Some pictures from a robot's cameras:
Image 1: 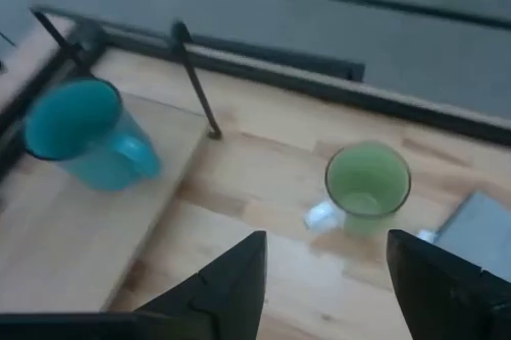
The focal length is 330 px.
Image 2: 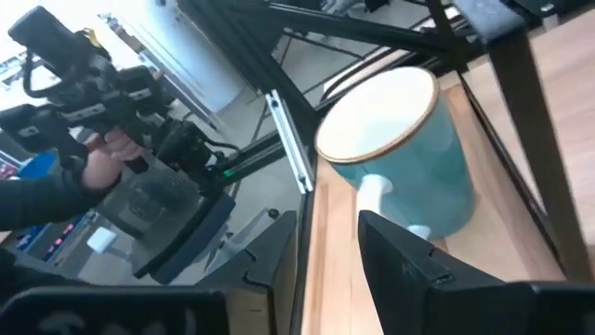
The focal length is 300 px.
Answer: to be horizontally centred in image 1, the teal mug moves right.
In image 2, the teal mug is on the right.
